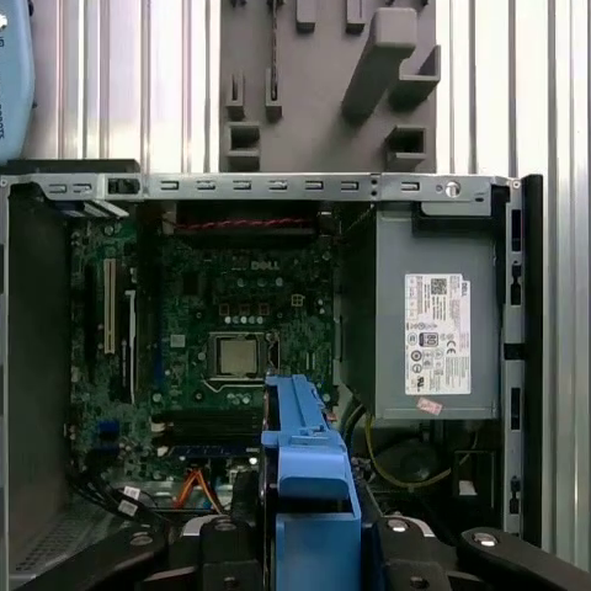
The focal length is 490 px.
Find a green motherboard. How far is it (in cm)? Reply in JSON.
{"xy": [182, 326], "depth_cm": 45.2}
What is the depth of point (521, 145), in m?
0.471
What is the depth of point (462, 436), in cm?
39.9
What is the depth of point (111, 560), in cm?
9.7
